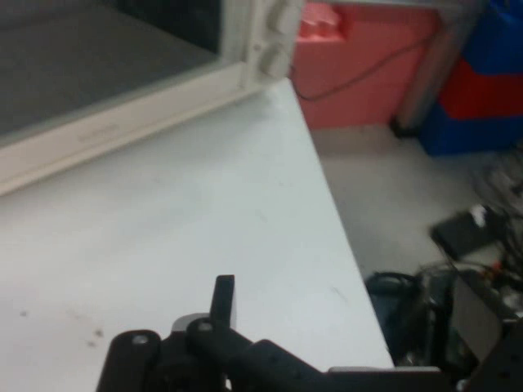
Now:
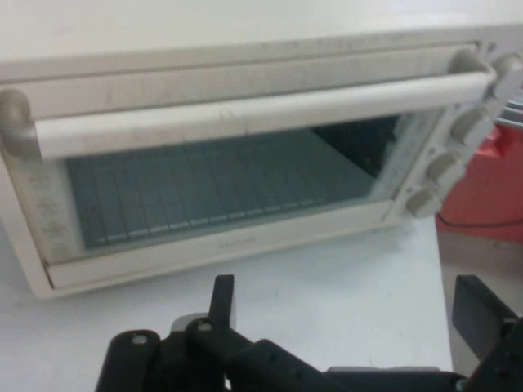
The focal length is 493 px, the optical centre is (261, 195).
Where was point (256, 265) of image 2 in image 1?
[127, 159]
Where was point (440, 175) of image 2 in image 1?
[278, 19]
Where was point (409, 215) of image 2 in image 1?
[264, 77]
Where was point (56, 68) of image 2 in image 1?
out of view
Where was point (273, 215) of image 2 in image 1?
[127, 95]
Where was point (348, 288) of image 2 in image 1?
[224, 158]
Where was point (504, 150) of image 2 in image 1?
[346, 32]
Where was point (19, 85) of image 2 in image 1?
out of view
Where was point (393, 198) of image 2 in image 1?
[244, 60]
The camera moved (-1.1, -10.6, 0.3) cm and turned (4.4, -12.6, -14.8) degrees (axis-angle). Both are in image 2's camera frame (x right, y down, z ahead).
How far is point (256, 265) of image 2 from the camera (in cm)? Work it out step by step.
Same point in image 1: (127, 159)
Lens distortion: small
Without the rotation = (127, 159) rotated by (-4.4, 12.6, 14.8) degrees = (246, 179)
Parallax in y = 179 − 265 = -86 px
Pixels from centre = 179 − 195 = -16 px
Depth = (focal length × move down − pixels from centre × move ahead) / parallax = (493 × (-10.6) − (-16) × 0.3) / (-86) = (-5225.8 − (-4.8)) / (-86) = -5221 / (-86) = 60.7 cm
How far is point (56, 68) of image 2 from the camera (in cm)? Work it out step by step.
Same point in image 1: out of view, so can't triangulate
Depth ≈ 32.4 cm
